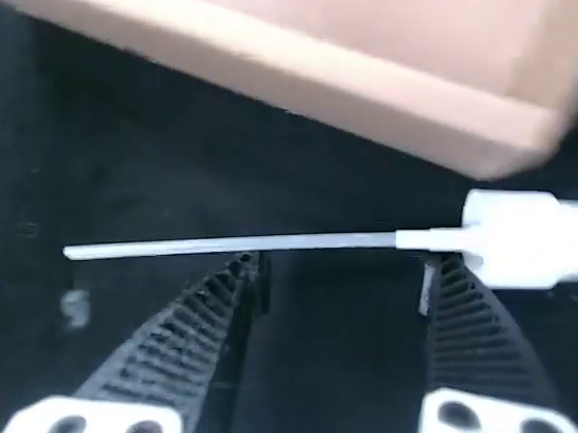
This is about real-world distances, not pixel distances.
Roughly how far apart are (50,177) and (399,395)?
0.381ft

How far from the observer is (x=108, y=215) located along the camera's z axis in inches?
5.43

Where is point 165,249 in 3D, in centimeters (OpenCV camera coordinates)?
(-3.5, 0.9, 13.4)

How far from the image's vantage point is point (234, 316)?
107 millimetres

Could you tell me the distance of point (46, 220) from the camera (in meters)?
0.142

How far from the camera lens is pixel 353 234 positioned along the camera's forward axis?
0.397 ft

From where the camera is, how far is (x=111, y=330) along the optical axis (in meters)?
0.138

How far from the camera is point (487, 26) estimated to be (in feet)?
0.383

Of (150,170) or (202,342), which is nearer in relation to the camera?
(202,342)

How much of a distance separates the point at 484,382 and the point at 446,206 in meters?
0.045

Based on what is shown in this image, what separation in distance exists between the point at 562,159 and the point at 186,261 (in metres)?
0.100

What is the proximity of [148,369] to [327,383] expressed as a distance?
0.163 feet

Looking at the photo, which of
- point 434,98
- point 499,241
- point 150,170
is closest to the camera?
point 434,98

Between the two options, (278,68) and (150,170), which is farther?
(150,170)

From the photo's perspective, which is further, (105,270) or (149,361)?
(105,270)

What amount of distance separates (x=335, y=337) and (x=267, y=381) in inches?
0.85

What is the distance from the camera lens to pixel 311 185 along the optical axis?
12.3 centimetres

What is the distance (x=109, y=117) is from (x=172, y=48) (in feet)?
0.129

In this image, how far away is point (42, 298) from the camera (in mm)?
143

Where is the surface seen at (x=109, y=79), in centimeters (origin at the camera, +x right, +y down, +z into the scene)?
(-5.3, -4.0, 13.8)

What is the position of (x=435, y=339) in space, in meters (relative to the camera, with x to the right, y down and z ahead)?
(0.030, 0.025, 0.096)

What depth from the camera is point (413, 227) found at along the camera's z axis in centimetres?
11.8

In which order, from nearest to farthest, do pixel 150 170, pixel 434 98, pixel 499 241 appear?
pixel 434 98 < pixel 499 241 < pixel 150 170
